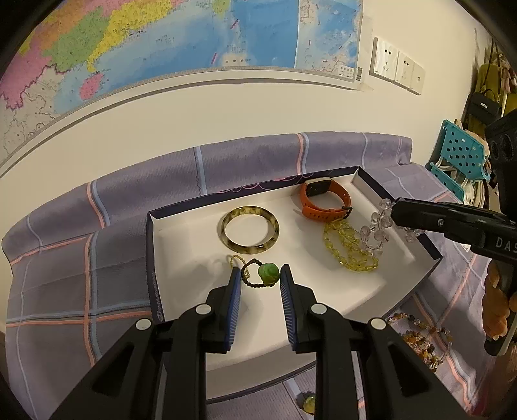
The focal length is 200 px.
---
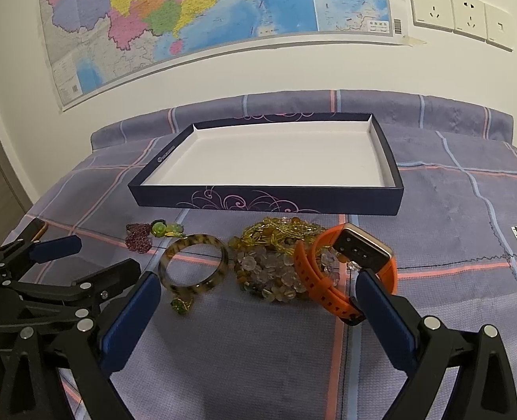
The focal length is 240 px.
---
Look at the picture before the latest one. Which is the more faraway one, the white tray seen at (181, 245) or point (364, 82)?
point (364, 82)
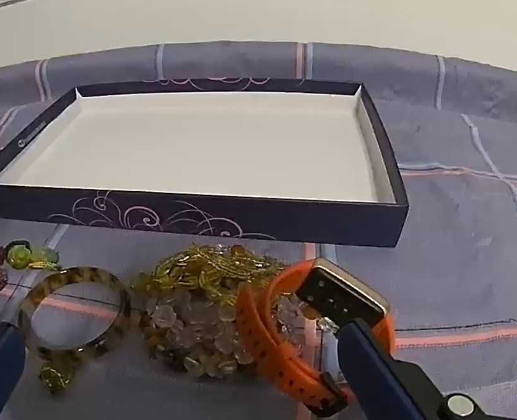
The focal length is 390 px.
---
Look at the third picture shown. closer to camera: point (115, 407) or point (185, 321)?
point (115, 407)
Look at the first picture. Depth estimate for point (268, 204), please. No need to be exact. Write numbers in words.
two hundred forty millimetres
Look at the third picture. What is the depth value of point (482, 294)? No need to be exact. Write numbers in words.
one hundred ninety-four millimetres
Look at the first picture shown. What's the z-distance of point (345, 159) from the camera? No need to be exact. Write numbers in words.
three hundred sixty millimetres
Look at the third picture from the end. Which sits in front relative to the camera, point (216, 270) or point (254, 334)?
point (254, 334)
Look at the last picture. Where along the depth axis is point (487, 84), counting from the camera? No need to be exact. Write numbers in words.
four hundred seven millimetres
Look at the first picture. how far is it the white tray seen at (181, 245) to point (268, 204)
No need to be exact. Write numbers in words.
one hundred twelve millimetres
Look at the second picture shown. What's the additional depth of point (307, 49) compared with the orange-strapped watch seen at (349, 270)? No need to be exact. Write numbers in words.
one hundred eighty-eight millimetres
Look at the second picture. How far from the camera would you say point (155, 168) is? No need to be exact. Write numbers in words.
three hundred fourteen millimetres
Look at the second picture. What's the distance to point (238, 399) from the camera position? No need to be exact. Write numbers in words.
one hundred ten millimetres
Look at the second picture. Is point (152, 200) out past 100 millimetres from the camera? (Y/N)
Y
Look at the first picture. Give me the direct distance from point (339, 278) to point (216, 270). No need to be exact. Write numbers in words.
one hundred twenty-two millimetres
